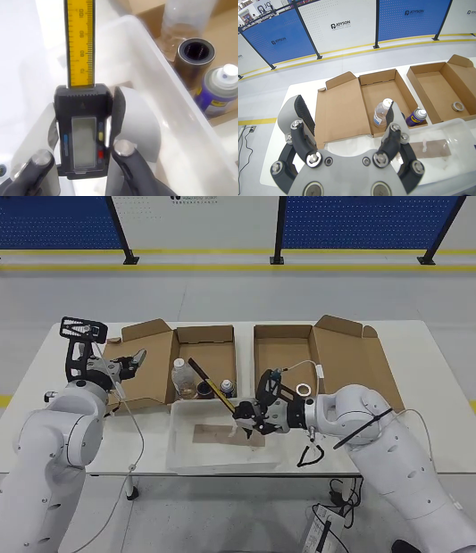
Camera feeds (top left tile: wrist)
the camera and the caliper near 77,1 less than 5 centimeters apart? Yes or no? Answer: no
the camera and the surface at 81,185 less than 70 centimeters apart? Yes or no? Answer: yes
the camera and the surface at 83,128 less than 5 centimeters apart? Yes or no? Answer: no
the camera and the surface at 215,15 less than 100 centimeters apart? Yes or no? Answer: yes
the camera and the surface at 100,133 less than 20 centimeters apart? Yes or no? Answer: yes
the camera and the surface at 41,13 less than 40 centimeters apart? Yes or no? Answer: no
